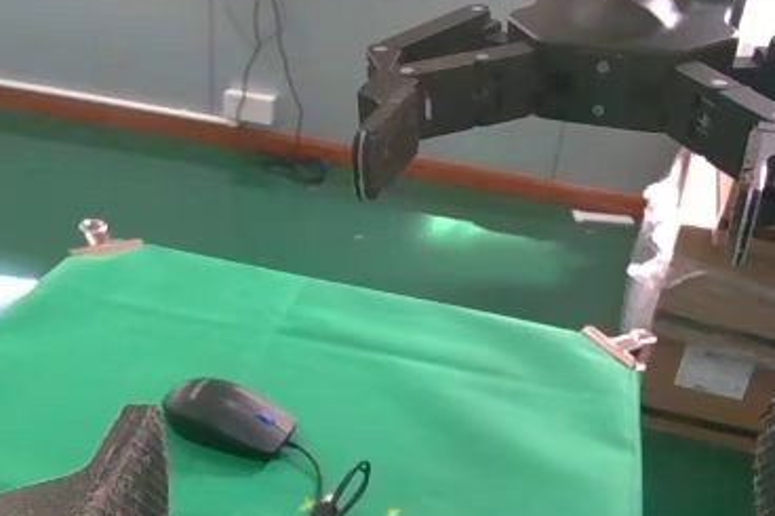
Suppose a fan blew on the black mouse from the side that faces away from the centre of the picture. Which way would it get pushed, right or left? -> Right.
To set a cup down right next to the black mouse, which side of the image should it go on, left or right? -> Left.
